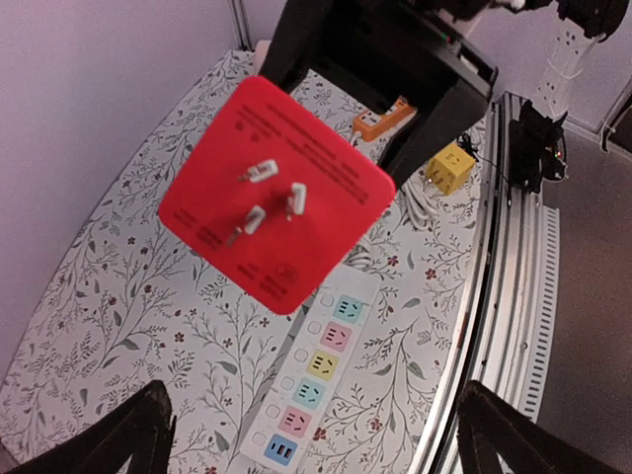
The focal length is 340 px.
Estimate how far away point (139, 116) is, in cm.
64.3
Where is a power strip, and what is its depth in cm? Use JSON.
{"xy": [277, 438], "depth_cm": 36.8}
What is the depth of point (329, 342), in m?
0.429
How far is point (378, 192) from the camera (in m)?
0.102
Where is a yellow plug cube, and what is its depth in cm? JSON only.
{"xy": [450, 167], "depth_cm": 52.2}
